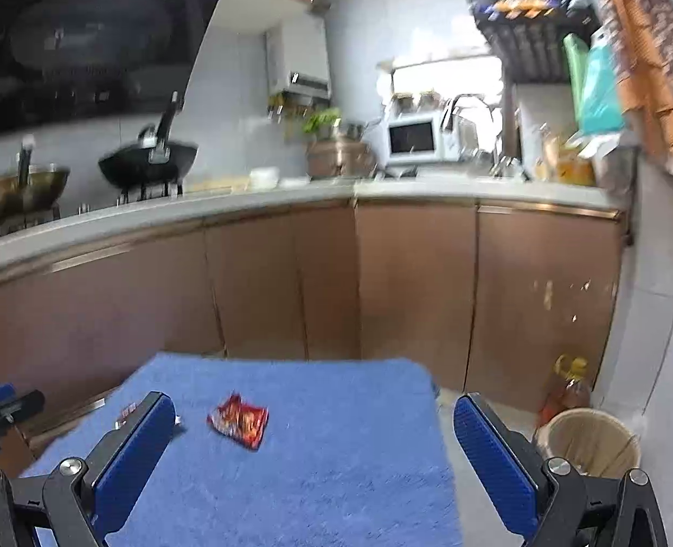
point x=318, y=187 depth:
102.5 centimeters
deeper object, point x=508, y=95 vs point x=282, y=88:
Point x=282, y=88
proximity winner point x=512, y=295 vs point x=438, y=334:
Point x=512, y=295
